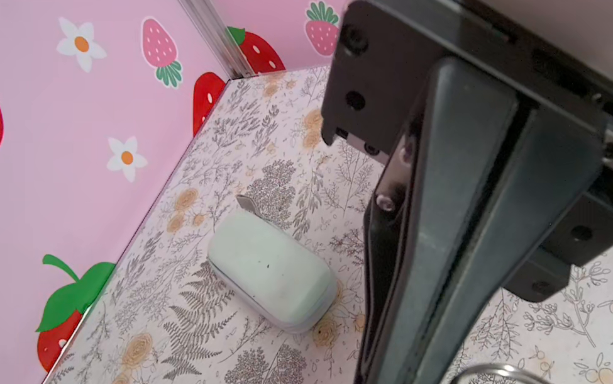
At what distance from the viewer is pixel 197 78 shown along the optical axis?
81.1 centimetres

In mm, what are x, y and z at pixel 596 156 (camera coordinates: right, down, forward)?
(69, -8, 92)

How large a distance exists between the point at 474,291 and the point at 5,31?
25.94 inches

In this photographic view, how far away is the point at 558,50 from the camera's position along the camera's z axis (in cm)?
10.8

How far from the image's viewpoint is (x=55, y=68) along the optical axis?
62.5 cm

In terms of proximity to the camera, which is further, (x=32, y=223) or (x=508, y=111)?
(x=32, y=223)

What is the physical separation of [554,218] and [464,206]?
0.022 meters

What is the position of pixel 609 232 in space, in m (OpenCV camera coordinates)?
(0.092, 0.011, 0.114)

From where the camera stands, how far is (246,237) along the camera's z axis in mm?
478

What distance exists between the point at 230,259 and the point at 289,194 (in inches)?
4.93

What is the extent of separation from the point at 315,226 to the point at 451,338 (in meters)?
0.426

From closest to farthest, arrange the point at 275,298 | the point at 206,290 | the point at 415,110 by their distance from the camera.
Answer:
the point at 415,110
the point at 275,298
the point at 206,290

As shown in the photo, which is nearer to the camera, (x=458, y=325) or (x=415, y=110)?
(x=458, y=325)

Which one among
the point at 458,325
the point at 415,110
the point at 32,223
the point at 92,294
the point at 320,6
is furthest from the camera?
the point at 320,6

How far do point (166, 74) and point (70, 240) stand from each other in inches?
11.33

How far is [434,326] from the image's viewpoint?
0.082 m

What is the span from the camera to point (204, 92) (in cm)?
82.2

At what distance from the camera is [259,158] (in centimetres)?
64.1

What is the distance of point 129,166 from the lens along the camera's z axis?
0.699m

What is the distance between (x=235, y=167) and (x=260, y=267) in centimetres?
24.5

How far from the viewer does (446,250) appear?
86 mm

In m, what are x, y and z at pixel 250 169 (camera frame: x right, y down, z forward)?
(-0.075, -0.027, 0.633)

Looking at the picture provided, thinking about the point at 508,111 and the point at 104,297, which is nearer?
the point at 508,111
